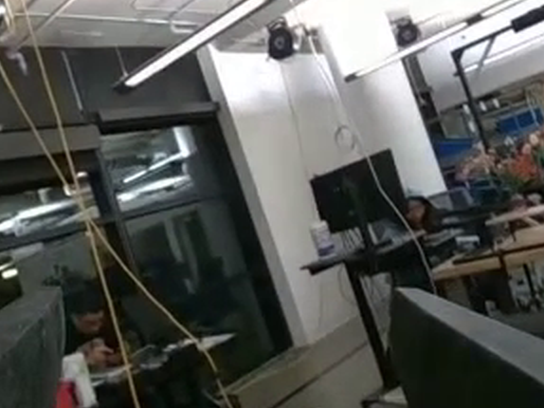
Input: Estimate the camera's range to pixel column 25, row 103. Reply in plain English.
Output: Pixel column 25, row 103 appears at a camera distance of 4.34 metres.
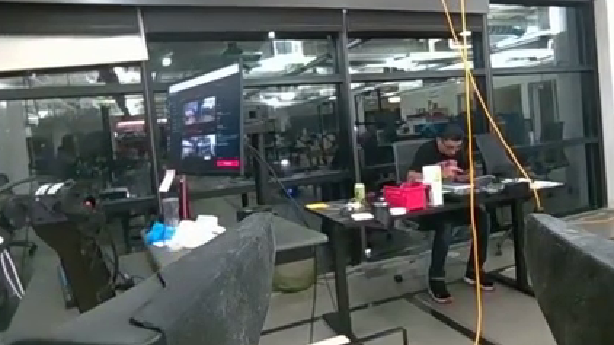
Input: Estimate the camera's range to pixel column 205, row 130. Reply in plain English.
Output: Pixel column 205, row 130 appears at a camera distance of 1.47 metres.
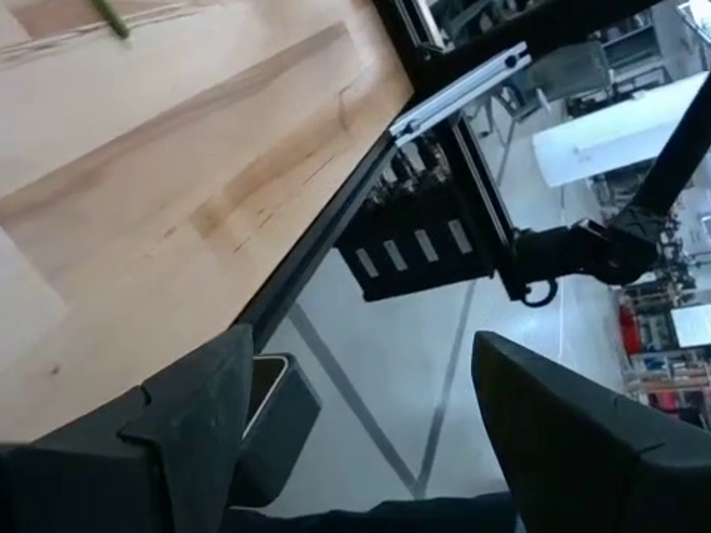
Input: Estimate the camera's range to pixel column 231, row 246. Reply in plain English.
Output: Pixel column 231, row 246 appears at a camera distance of 0.24 metres.
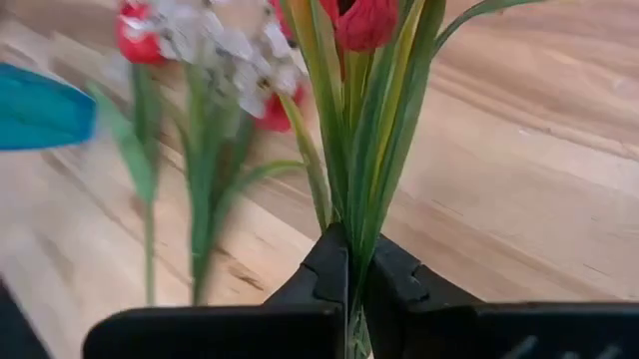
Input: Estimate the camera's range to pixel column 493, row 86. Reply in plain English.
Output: Pixel column 493, row 86 appears at a camera distance of 0.14 metres.
